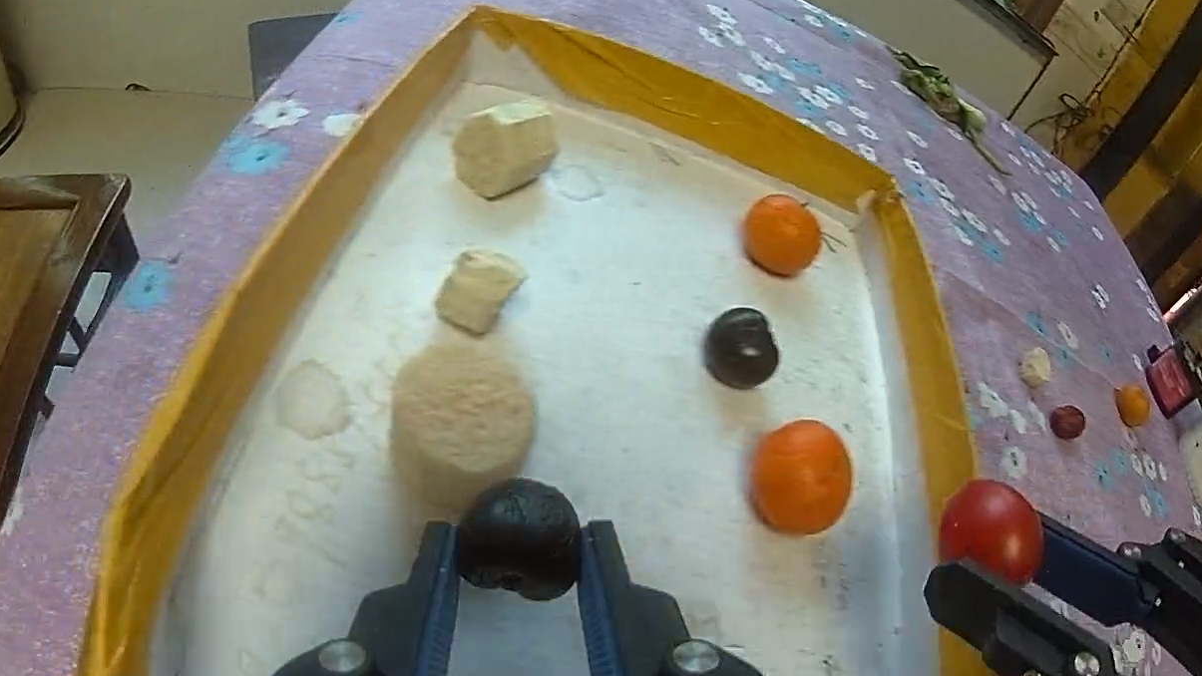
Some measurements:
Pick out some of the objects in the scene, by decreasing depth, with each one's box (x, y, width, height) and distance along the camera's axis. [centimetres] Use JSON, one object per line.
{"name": "orange fruit", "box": [743, 193, 79, 83], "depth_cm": 23.2}
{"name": "orange fruit", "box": [750, 419, 103, 116], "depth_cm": 16.4}
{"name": "beige round block", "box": [390, 343, 146, 169], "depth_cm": 14.6}

